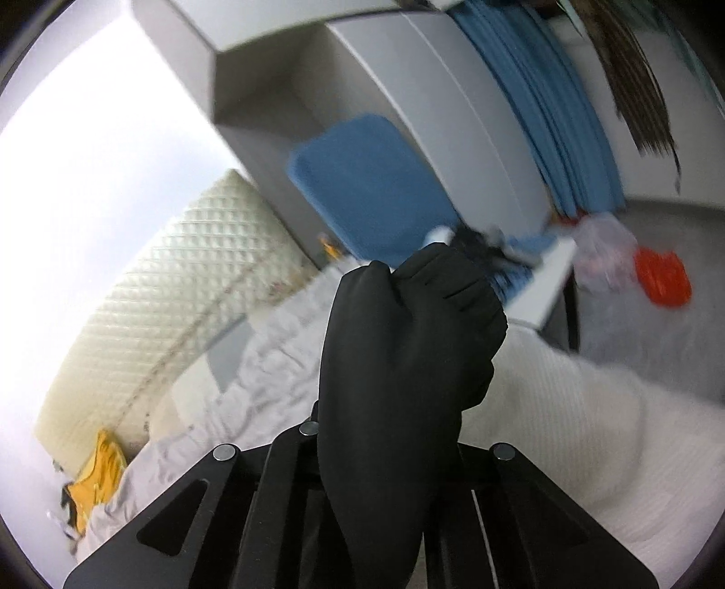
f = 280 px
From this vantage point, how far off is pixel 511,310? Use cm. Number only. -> 50.3
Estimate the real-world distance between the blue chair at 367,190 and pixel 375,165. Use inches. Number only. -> 3.3
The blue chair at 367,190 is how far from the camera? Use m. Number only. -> 0.677
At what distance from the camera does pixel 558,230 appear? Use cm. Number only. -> 112.3
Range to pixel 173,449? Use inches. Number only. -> 18.6
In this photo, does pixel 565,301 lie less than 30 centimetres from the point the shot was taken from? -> no
